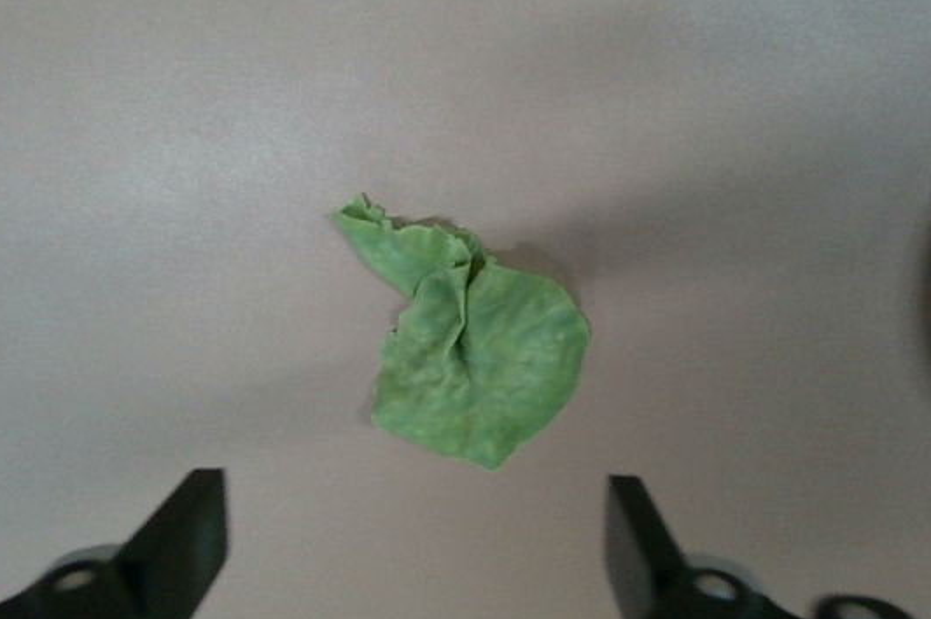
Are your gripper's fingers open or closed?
My gripper's fingers are open, with a wide gap between them.
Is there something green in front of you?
Yes, there is.
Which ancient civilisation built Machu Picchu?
The Inca.
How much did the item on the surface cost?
I can't tell from the photo.
Work out how the tool tip must move in its own frame to touch the lettuce at x=469, y=355. Answer in mm. Reply in plain English.
For the jaws to reach the lettuce at x=469, y=355, they need to travel 14 mm right, 2 mm up and 153 mm forward.
